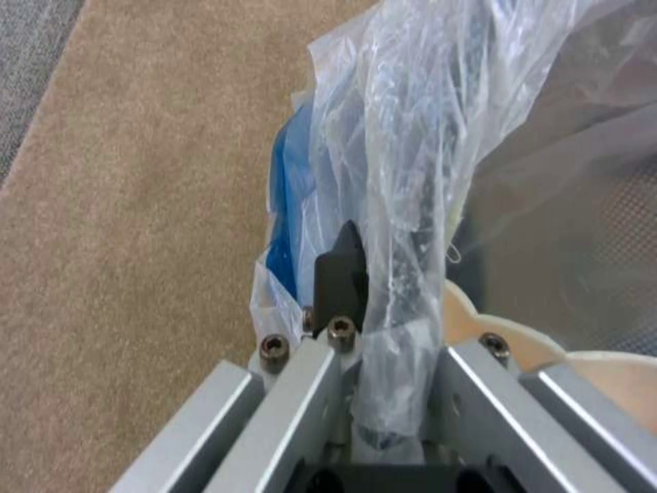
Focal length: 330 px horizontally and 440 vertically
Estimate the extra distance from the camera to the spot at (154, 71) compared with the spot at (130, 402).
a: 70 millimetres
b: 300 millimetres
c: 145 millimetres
c
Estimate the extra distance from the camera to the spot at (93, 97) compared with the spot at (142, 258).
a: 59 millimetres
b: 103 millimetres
a
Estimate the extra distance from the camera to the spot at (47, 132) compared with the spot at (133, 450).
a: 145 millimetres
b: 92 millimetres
b
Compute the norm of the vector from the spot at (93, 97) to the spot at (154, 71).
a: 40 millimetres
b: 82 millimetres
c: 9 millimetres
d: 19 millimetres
b
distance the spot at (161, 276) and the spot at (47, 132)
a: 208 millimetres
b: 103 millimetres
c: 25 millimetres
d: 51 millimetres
a
